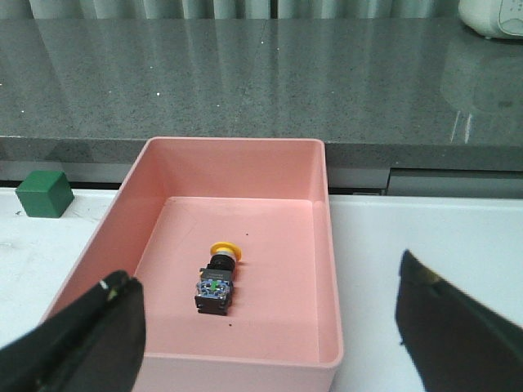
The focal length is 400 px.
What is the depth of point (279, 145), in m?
0.537
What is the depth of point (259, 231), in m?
0.540
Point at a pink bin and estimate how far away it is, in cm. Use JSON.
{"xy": [193, 192], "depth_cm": 59.6}
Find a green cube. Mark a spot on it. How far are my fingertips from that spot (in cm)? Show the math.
Where the fingertips would meet: at (269, 296), depth: about 11.7 cm
Green cube: at (44, 193), depth: about 55.2 cm
Ahead = object depth - fingertip depth = 55.2 - 11.7 = 43.5 cm
Right of the fingertips: about -29.4 cm
Down from the fingertips: about -2.2 cm
Distance = sqrt(ahead^2 + right^2 + down^2) = sqrt(43.5^2 + (-29.4)^2 + (-2.2)^2) = 52.5 cm
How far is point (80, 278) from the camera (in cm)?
37.4
